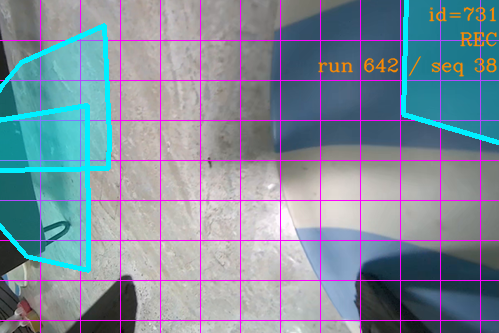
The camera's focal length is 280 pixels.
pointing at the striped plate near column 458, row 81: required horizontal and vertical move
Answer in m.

right by 0.050 metres / up by 0.069 metres

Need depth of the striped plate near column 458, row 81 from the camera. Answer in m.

0.064 metres

